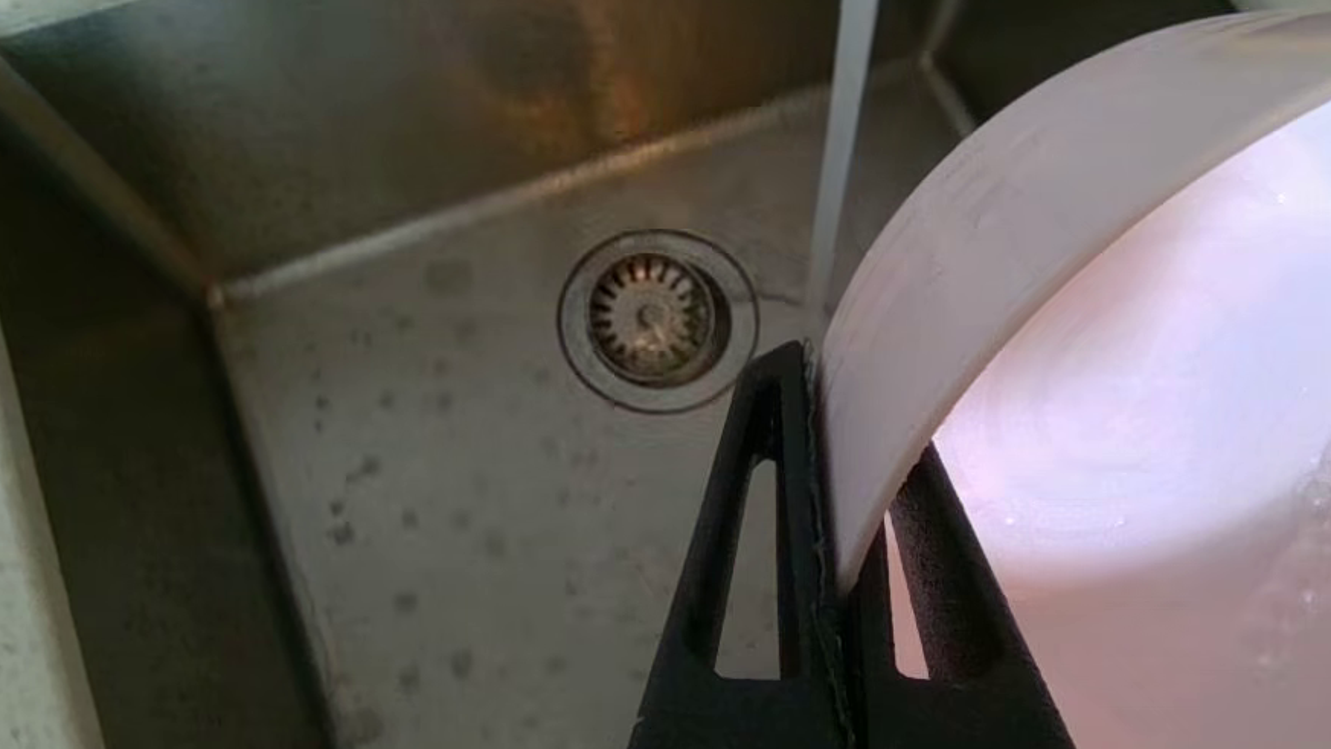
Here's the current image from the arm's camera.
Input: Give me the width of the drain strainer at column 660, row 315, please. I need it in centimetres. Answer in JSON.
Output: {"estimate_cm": 11.1}
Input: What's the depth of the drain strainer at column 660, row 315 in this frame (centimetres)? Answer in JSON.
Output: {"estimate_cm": 56.1}
